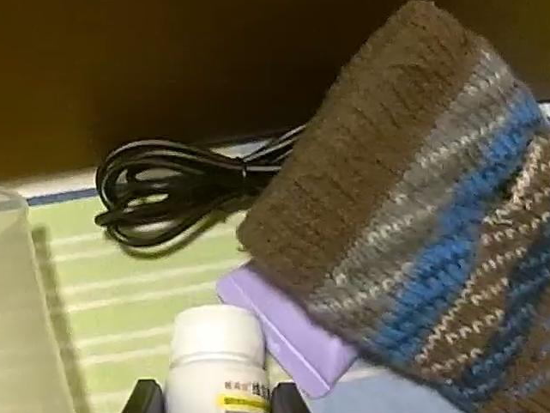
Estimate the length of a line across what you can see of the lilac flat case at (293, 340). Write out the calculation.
Actual span ≈ 4.5 cm
Edge pixels: (221, 277), (338, 379)
Span in the image = √((338 − 221)² + (379 − 277)²) = 155 px
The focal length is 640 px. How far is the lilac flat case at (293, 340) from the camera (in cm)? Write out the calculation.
Distance = focal length × actual span / span in the image = 640 × 4.5 / 155 = 18.6 cm
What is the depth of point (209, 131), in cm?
20.4
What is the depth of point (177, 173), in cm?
19.7
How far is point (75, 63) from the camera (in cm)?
16.2
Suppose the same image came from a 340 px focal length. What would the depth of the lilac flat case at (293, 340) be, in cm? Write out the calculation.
Distance = focal length × actual span / span in the image = 340 × 4.5 / 155 = 9.9 cm
